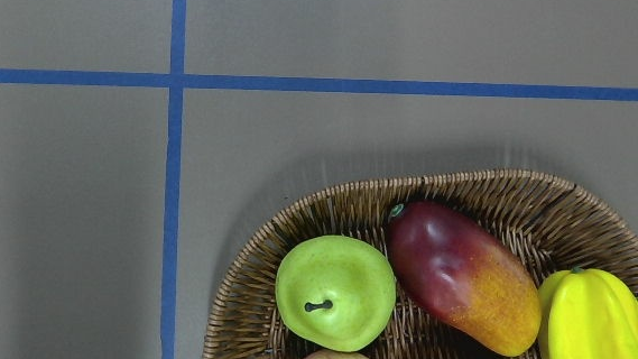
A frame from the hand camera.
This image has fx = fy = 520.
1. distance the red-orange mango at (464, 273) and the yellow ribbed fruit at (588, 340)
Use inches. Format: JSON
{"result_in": 3.4}
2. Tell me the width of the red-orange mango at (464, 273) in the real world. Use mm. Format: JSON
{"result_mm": 61}
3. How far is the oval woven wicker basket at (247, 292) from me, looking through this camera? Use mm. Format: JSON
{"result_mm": 343}
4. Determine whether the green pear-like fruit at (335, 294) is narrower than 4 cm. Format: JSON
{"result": false}
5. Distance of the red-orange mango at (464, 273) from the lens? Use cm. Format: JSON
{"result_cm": 31.3}
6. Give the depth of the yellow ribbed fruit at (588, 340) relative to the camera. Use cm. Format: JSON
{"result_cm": 31.4}
